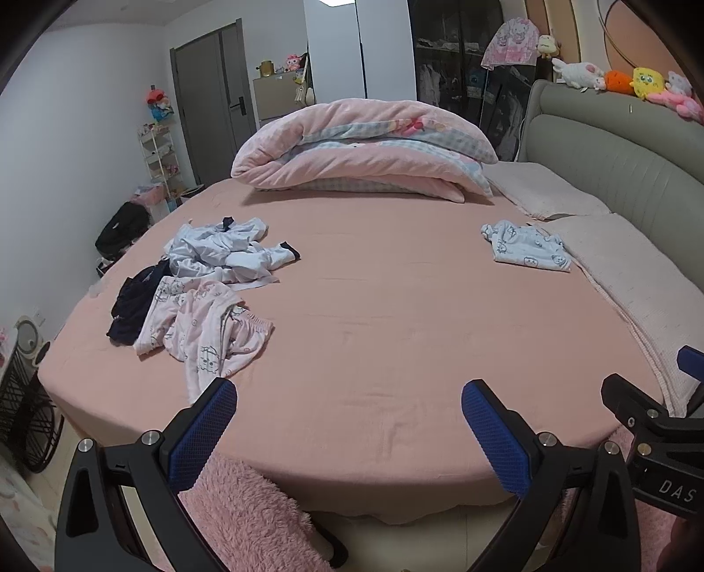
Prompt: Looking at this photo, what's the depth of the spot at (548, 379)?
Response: 28.4 centimetres or so.

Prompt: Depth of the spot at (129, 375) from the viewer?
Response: It's roughly 34.3 centimetres from the lens.

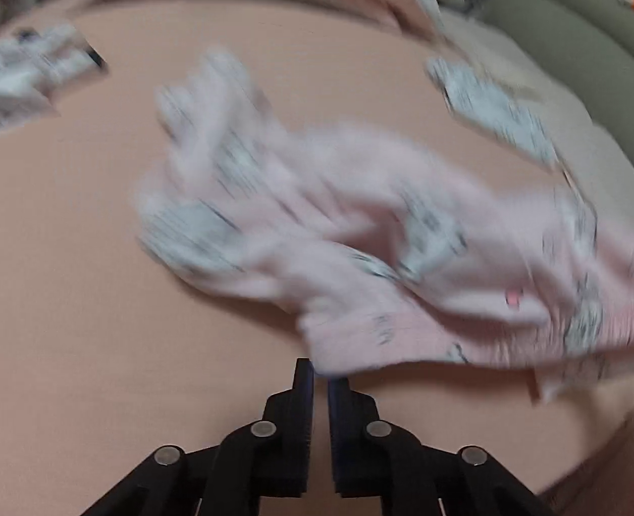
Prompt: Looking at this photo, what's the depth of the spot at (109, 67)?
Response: 26.2 centimetres or so.

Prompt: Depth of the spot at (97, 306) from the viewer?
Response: It's roughly 13.4 centimetres from the lens.

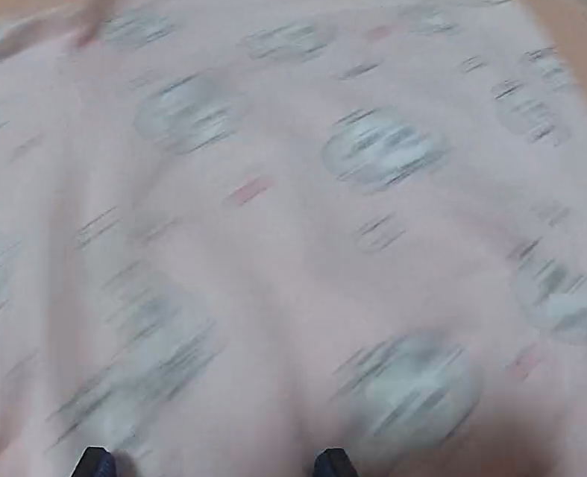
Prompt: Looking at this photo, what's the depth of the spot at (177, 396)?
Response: 12.3 centimetres or so.

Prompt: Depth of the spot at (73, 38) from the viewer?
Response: It's roughly 24.1 centimetres from the lens.

